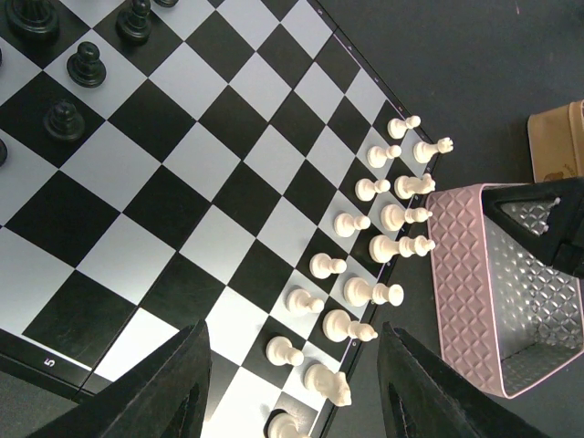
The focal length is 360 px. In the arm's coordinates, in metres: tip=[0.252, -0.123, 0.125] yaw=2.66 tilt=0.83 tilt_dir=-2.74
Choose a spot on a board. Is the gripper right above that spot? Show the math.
Board: pixel (217, 160)
Going straight down, the gripper lands at: (182, 313)
Offset right in the picture ≈ 0.014 m
Offset up in the picture ≈ 0.082 m
Picture right, in the arm's axes = (cos(yaw), sin(yaw)) = (cos(2.66), sin(2.66)) = (-0.886, 0.463)
Picture up, in the arm's axes = (-sin(yaw), cos(yaw)) = (-0.463, -0.886)
Move = offset right · picture right + offset up · picture up = 0.014 · (-0.886, 0.463) + 0.082 · (-0.463, -0.886) = (-0.050, -0.066) m
New position = tip + move = (0.252, -0.123) + (-0.050, -0.066) = (0.202, -0.189) m
Length of the move = √((-0.050)² + (-0.066)²) = 0.083 m
Lined up (within 0.02 m)? 0.083 ≥ 0.02, so no
